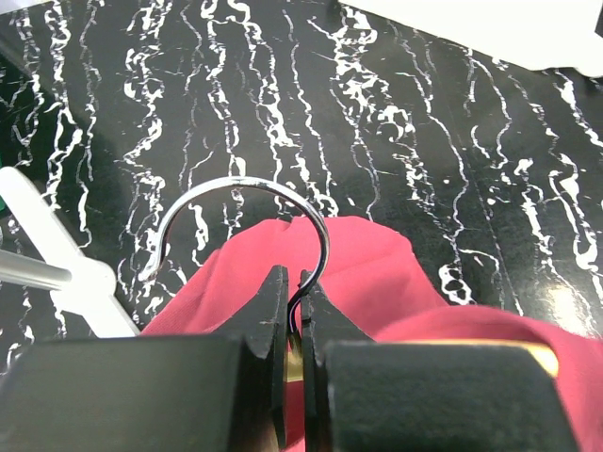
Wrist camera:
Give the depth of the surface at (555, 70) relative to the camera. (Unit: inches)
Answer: About 16.0 inches.
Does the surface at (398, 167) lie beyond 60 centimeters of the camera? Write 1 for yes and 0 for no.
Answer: 0
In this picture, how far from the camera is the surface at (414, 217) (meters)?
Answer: About 0.381 meters.
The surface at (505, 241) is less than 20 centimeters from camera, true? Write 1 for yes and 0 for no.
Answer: 0
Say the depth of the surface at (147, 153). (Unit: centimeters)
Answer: About 44.3 centimeters.
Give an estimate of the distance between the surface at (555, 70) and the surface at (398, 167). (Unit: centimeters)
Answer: About 21.0 centimeters.
